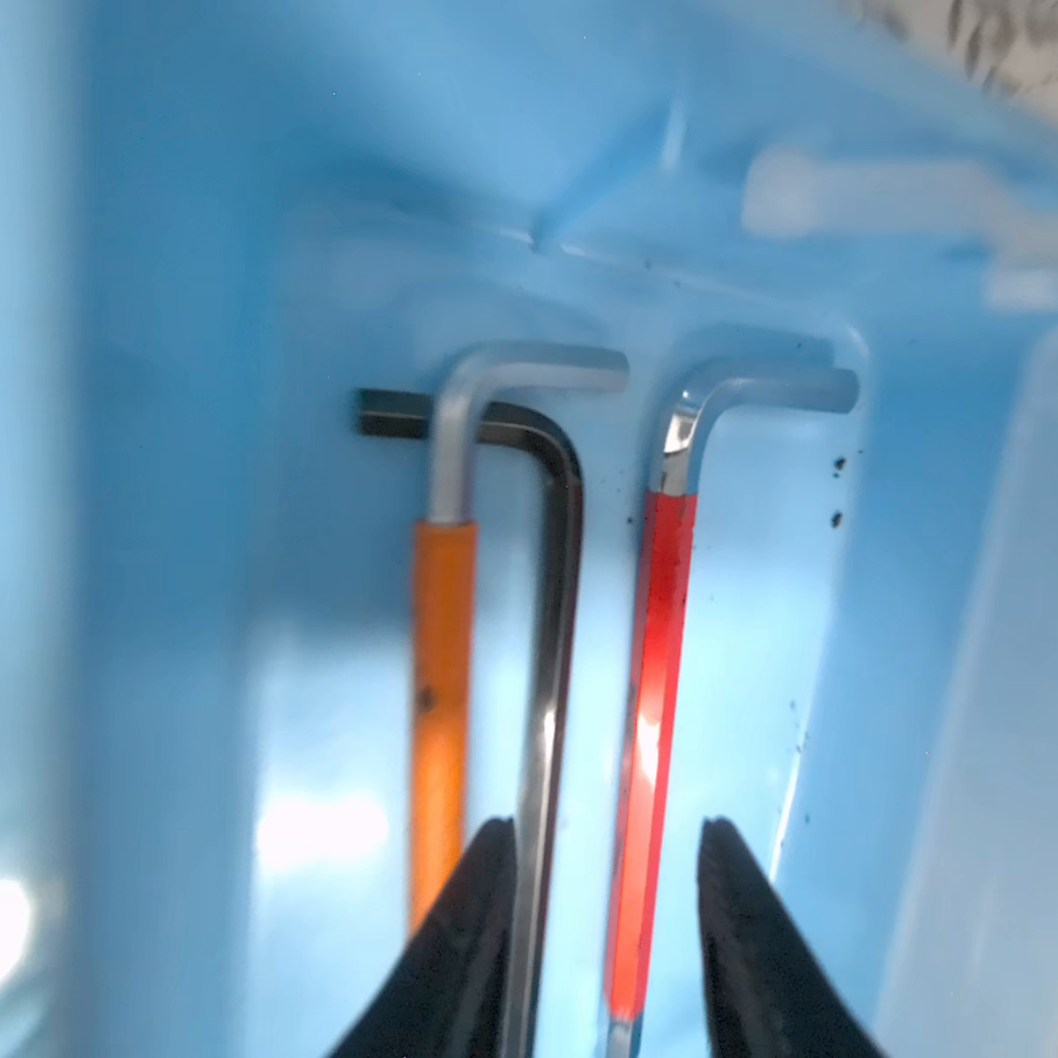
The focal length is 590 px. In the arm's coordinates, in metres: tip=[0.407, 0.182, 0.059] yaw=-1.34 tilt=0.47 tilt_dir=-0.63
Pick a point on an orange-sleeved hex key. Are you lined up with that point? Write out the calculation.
Orange-sleeved hex key: at (443, 642)
Where the gripper would land: (531, 716)
Offset right in the image ≈ -0.020 m
Offset up in the image ≈ 0.025 m
Image right, in the arm's axes = (cos(yaw), sin(yaw)) = (cos(-1.34), sin(-1.34)) = (0.229, -0.973)
Image up, in the arm's axes = (-sin(yaw), cos(yaw)) = (0.973, 0.229)
Move = offset right · image right + offset up · image up = -0.020 · (0.229, -0.973) + 0.025 · (0.973, 0.229) = (0.020, 0.025) m
Goal = tip + move = (0.407, 0.182) + (0.020, 0.025) = (0.427, 0.207) m
Length of the move = √(0.020² + 0.025²) = 0.032 m
Lined up (within 0.02 m)? 0.032 ≥ 0.02, so no
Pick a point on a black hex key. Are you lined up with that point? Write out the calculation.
Black hex key: at (555, 587)
Where the gripper would land: (531, 716)
Offset right in the image ≈ 0.006 m
Offset up in the image ≈ 0.029 m
Image right, in the arm's axes = (cos(yaw), sin(yaw)) = (cos(-1.34), sin(-1.34)) = (0.229, -0.973)
Image up, in the arm's axes = (-sin(yaw), cos(yaw)) = (0.973, 0.229)
Move = offset right · image right + offset up · image up = 0.006 · (0.229, -0.973) + 0.029 · (0.973, 0.229) = (0.030, 0.001) m
Goal = tip + move = (0.407, 0.182) + (0.030, 0.001) = (0.437, 0.183) m
Length of the move = √(0.030² + 0.001²) = 0.030 m
Lined up (within 0.02 m)? 0.030 ≥ 0.02, so no
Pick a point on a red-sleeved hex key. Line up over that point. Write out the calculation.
Red-sleeved hex key: at (659, 642)
Where the gripper would land: (531, 716)
Offset right in the image ≈ 0.029 m
Offset up in the image ≈ 0.016 m
Image right, in the arm's axes = (cos(yaw), sin(yaw)) = (cos(-1.34), sin(-1.34)) = (0.229, -0.973)
Image up, in the arm's axes = (-sin(yaw), cos(yaw)) = (0.973, 0.229)
Move = offset right · image right + offset up · image up = 0.029 · (0.229, -0.973) + 0.016 · (0.973, 0.229) = (0.022, -0.025) m
Goal = tip + move = (0.407, 0.182) + (0.022, -0.025) = (0.429, 0.157) m
Length of the move = √(0.022² + (-0.025)²) = 0.033 m
Lined up before moving (within 0.02 m)? 0.033 ≥ 0.02, so no
